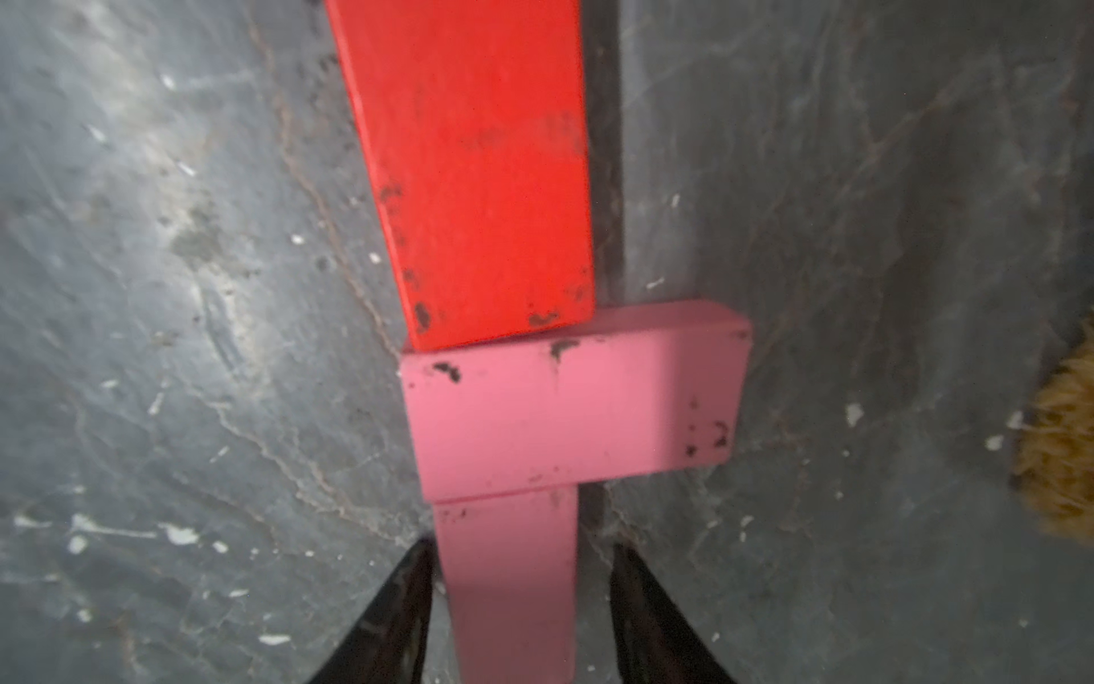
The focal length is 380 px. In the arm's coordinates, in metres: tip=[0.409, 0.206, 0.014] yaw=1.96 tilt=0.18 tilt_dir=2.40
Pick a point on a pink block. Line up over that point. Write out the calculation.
Pink block: at (507, 540)
Going straight down, the gripper lands at: (529, 561)
Gap right in the image ≈ -0.006 m
Gap up in the image ≈ 0.021 m
Image right, in the arm's axes = (cos(yaw), sin(yaw)) = (cos(1.96), sin(1.96)) = (-0.379, 0.925)
Image up, in the arm's axes = (-sin(yaw), cos(yaw)) = (-0.925, -0.379)
Move = gap right · image right + gap up · image up = -0.006 · (-0.379, 0.925) + 0.021 · (-0.925, -0.379) = (-0.017, -0.014) m
New position = tip + move = (0.409, 0.206) + (-0.017, -0.014) = (0.392, 0.192) m
Length of the move = √((-0.017)² + (-0.014)²) = 0.022 m
Lined up already (within 0.02 m)? 0.022 ≥ 0.02, so no
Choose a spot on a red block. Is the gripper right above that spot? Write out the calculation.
Red block: at (465, 84)
Going straight down, the gripper lands at: (529, 561)
Gap right in the image ≈ -0.011 m
Gap up in the image ≈ 0.093 m
Image right, in the arm's axes = (cos(yaw), sin(yaw)) = (cos(1.96), sin(1.96)) = (-0.379, 0.925)
Image up, in the arm's axes = (-sin(yaw), cos(yaw)) = (-0.925, -0.379)
Move = gap right · image right + gap up · image up = -0.011 · (-0.379, 0.925) + 0.093 · (-0.925, -0.379) = (-0.082, -0.045) m
New position = tip + move = (0.409, 0.206) + (-0.082, -0.045) = (0.327, 0.161) m
Length of the move = √((-0.082)² + (-0.045)²) = 0.094 m
Lined up (within 0.02 m)? 0.094 ≥ 0.02, so no
